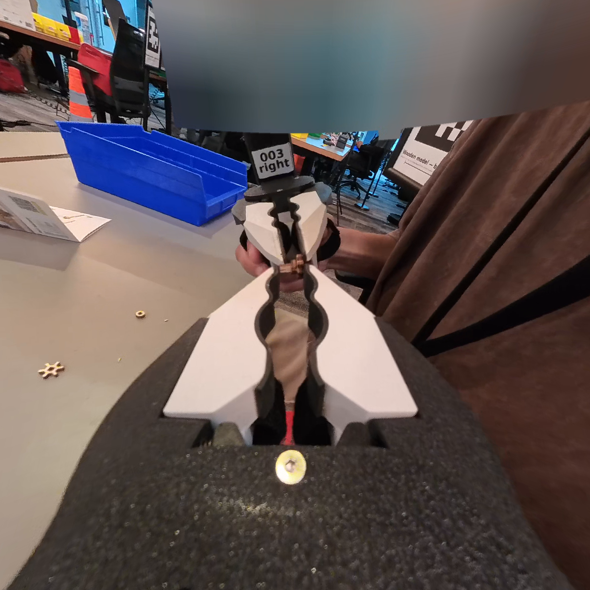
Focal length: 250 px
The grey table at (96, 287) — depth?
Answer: 30.3cm
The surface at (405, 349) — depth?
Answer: 8.2cm
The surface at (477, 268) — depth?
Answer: 17.6cm
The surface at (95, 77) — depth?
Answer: 211.0cm
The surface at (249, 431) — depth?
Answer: 19.6cm
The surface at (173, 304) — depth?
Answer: 31.7cm
